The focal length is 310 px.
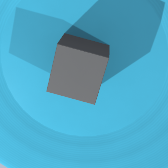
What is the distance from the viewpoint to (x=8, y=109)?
311mm

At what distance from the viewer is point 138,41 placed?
281 millimetres

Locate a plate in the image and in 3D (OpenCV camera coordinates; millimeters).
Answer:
(144, 80), at (56, -3, 293)

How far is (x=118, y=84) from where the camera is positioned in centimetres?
29.6

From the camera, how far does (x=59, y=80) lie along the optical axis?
25.4cm

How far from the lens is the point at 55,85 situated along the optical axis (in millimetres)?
256

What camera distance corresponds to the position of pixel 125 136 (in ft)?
1.02

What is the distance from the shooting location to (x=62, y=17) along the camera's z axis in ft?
0.91

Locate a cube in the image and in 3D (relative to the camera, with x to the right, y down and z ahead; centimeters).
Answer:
(78,68), at (-0.4, -1.2, 24.9)
